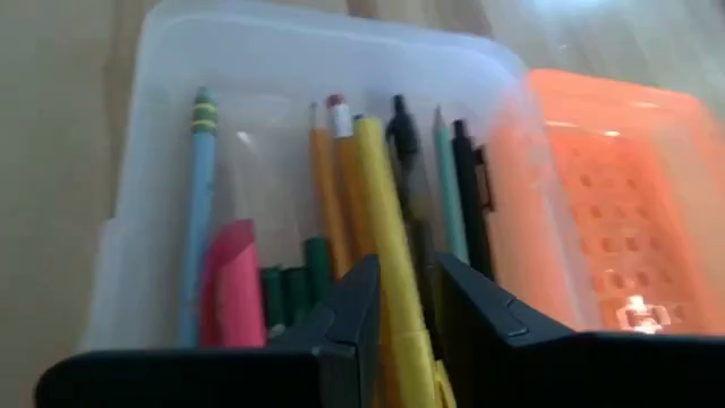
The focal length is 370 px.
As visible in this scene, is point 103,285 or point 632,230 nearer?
point 103,285

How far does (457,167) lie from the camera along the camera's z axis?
142mm

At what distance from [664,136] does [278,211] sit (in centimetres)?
21.9

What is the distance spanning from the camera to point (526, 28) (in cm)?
22.1

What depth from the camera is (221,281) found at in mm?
102

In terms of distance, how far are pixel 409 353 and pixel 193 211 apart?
0.255 feet

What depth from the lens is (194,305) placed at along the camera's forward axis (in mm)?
104

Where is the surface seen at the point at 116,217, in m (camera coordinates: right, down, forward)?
(-0.080, 0.004, 0.115)

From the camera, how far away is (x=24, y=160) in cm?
11.2

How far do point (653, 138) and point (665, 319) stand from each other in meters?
0.102

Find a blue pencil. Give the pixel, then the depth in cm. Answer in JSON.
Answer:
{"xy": [195, 204], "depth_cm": 11.5}

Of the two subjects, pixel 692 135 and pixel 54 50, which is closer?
pixel 54 50

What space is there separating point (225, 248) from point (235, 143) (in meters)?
0.047

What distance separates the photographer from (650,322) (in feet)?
0.550

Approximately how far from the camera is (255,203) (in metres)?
0.130

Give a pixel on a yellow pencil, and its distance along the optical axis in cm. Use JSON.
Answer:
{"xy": [380, 204], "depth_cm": 11.4}

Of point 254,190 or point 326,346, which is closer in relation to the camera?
point 326,346

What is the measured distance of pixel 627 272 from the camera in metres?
0.176

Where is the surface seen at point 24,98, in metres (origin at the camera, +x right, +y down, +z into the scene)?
(-0.113, -0.035, 0.119)
